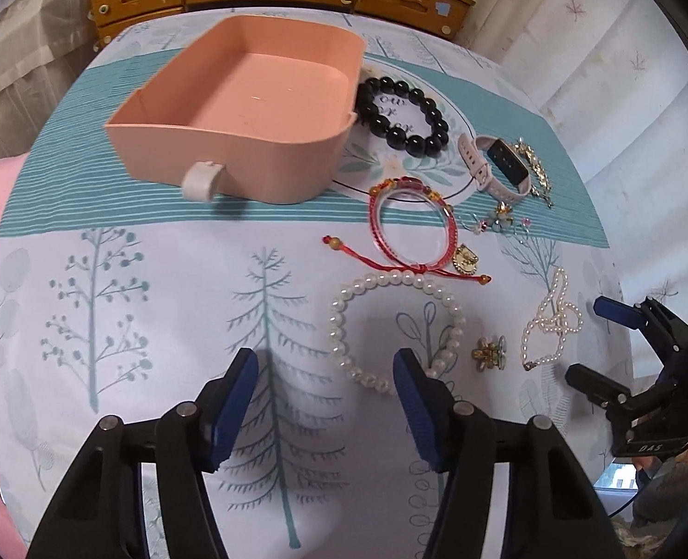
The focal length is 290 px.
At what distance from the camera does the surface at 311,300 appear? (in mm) 142mm from the camera.
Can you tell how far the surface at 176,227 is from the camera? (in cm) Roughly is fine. I'd say 14cm.
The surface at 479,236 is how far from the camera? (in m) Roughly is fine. Close to 0.19m.
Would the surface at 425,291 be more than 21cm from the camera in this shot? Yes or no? no
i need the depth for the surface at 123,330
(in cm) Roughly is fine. Its depth is about 11cm.
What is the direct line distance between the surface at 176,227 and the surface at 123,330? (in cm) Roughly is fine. Straight line: 6cm.
